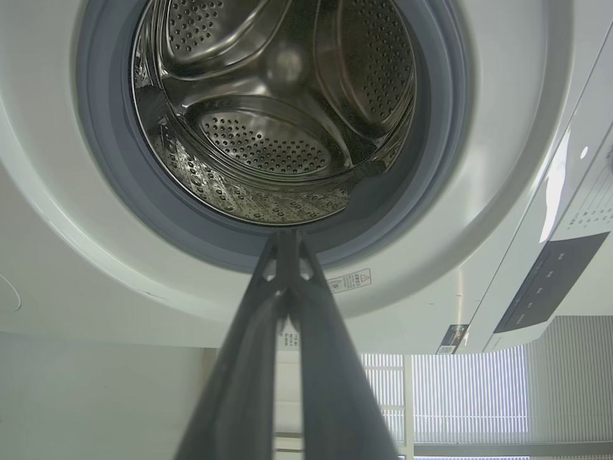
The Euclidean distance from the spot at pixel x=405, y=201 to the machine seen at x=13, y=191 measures 40 cm.
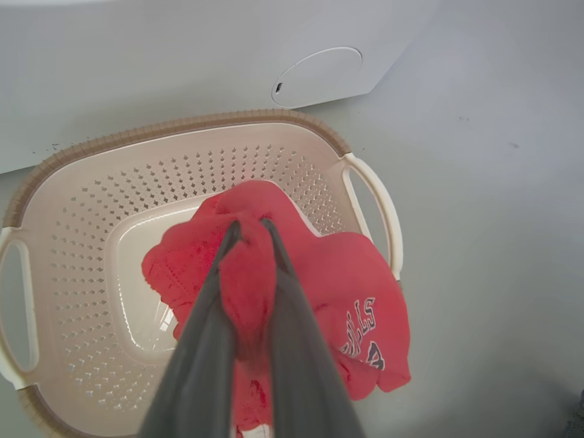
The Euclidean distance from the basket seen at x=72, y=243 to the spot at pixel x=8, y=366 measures 14 cm.
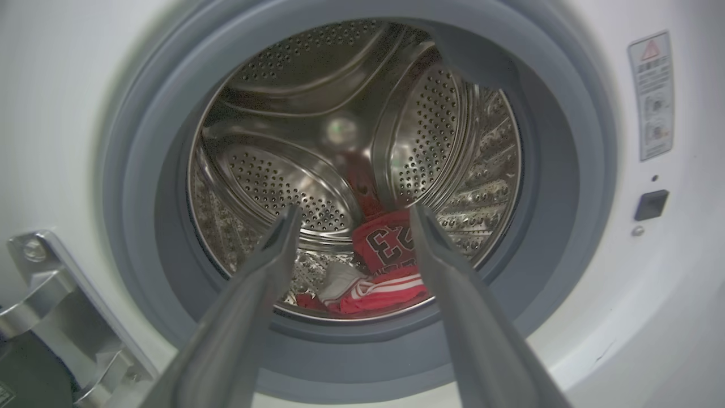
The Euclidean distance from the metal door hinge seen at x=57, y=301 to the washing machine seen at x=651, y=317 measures 45 cm.
